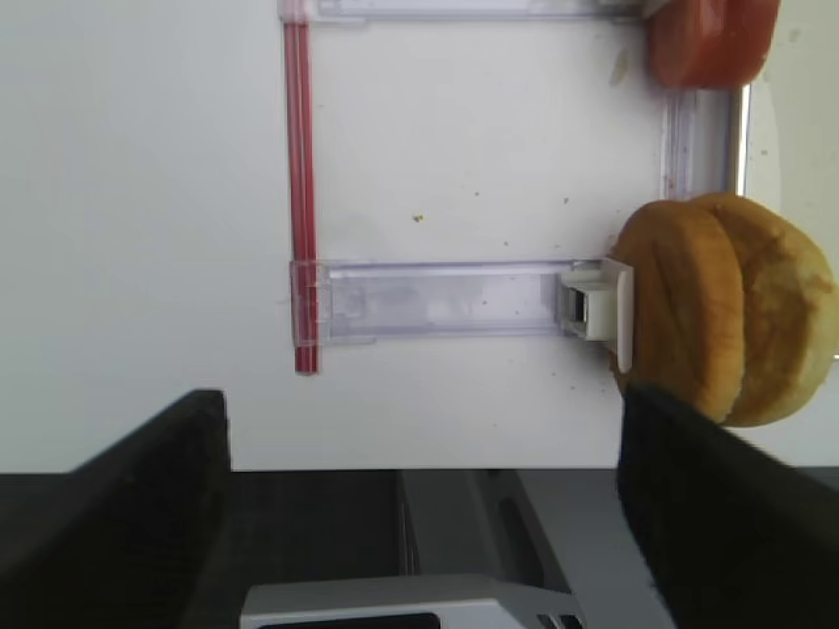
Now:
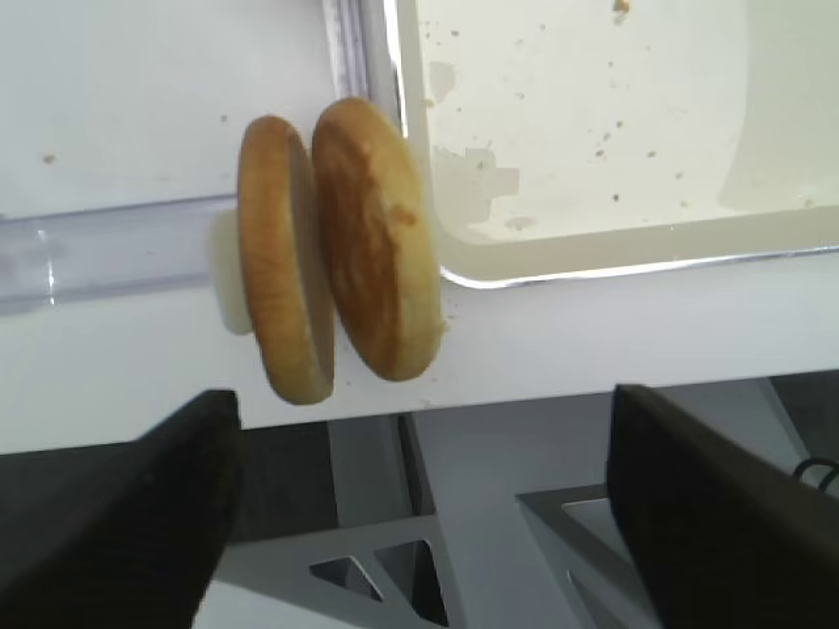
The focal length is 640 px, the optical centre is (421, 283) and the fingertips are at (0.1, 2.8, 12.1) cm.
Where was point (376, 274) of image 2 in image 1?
[763, 331]
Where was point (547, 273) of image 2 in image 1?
out of view
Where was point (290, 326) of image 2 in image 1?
[735, 362]
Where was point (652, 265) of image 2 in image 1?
out of view
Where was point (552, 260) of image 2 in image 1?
out of view
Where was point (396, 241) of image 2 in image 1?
[813, 303]
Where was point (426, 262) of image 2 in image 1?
[835, 322]
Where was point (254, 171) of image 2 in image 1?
[708, 239]
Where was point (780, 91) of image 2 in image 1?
out of view
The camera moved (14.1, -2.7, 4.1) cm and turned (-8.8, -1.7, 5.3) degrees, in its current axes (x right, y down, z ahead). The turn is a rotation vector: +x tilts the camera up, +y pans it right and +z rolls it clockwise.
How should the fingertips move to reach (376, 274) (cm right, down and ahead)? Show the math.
Same point in image 1: (763, 331)
Lens distortion: small
Without the rotation = (763, 331) rotated by (8.8, 1.7, -5.3) degrees = (788, 199)
Parallax in x = 788 − 376 = 412 px
Pixels from centre = 788 − 421 = 367 px
Depth = (focal length × move right − pixels from centre × move ahead) / parallax = (640 × 14.1 − 367 × 4.1) / 412 = (9024 − 1504.7) / 412 = 7519.3 / 412 = 18.3 cm
Right of the camera = (x − centre x) × depth / focal length = (376 − 421) × 18.3 / 640 = -1.3 cm
Down from the camera = (y − centre y) × depth / focal length = (274 − 283) × 18.3 / 640 = -0.3 cm
From the fingertips = (right, down, depth) − fingertips = (-1.3, -0.3, 18.3) − (0.1, 2.8, 12.1) = (-1.4, -3.1, 6.2) cm
Is that point where the fingertips would close? no
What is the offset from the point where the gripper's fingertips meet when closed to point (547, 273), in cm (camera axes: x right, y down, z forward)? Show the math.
Same point in image 1: out of view, so can't triangulate
Estimated depth ≈ 23.4 cm
Right of the camera = (x − centre x) × depth / focal length = (547 − 421) × 23.4 / 640 = 4.6 cm
Down from the camera = (y − centre y) × depth / focal length = (273 − 283) × 23.4 / 640 = -0.4 cm
From the fingertips = (right, down, depth) − fingertips = (4.6, -0.4, 23.4) − (0.1, 2.8, 12.1) = (4.5, -3.2, 11.3) cm
Is that point where the fingertips would close? no
